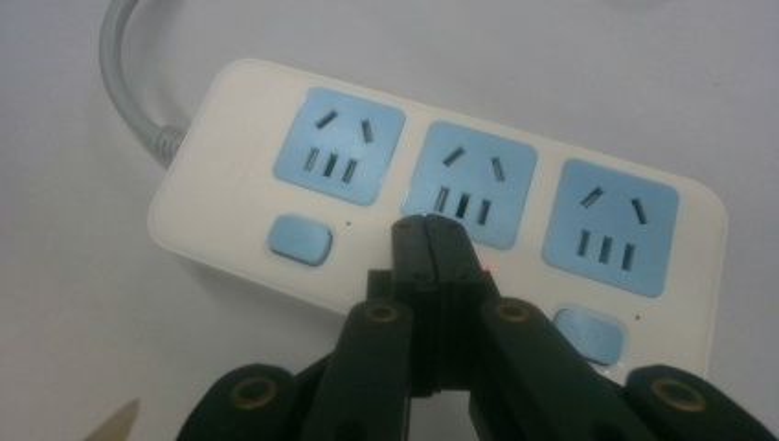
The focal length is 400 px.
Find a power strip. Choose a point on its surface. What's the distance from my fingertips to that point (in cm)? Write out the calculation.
Where the fingertips would meet: pixel (420, 243), depth ≈ 11.2 cm
Power strip: pixel (315, 158), depth ≈ 12.4 cm
Ahead = object depth - fingertip depth = 12.4 - 11.2 = 1.2 cm
Right of the fingertips ≈ -3.2 cm
Down from the fingertips ≈ -2.6 cm
Total distance = √(ahead² + right² + down²) = √(1.2² + (-3.2)² + (-2.6)²) = 4.3 cm
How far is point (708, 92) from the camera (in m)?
0.156
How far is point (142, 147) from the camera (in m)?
0.161
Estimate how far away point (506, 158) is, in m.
0.121
